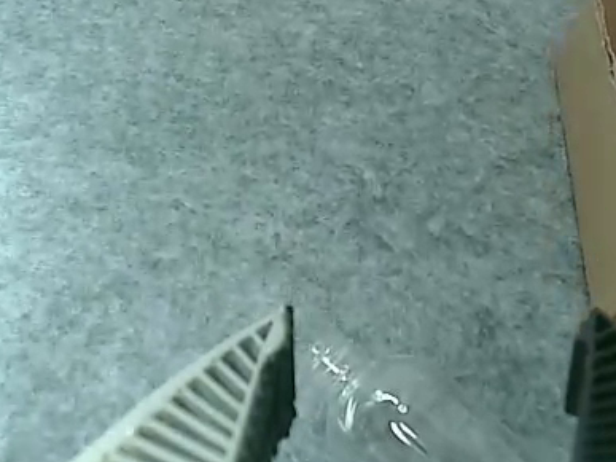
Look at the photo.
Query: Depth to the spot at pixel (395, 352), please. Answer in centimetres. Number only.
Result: 28.0
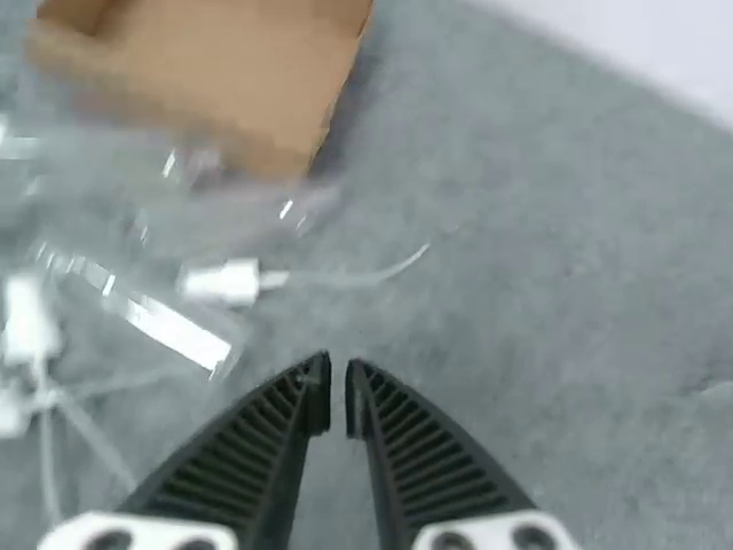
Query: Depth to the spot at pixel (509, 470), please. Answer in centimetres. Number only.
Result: 33.4
